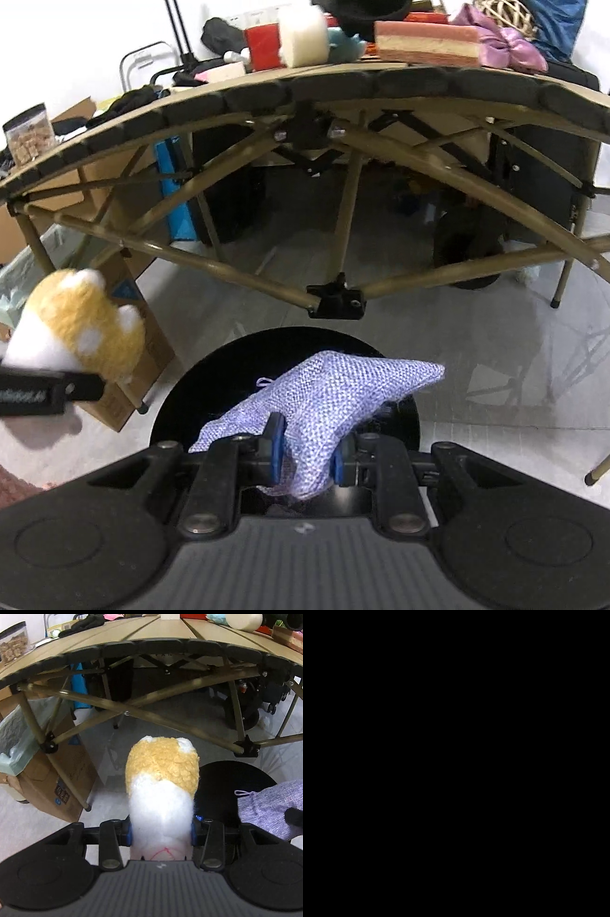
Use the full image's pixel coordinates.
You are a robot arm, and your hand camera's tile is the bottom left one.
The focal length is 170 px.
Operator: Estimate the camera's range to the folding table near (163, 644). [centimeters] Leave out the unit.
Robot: 10.2
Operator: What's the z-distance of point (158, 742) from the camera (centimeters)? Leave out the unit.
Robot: 13.1
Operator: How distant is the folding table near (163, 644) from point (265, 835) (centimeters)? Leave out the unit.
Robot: 13.5
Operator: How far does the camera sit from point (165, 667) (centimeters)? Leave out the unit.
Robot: 66.3
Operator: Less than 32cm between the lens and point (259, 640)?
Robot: Yes
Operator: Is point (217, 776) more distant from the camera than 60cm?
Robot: No
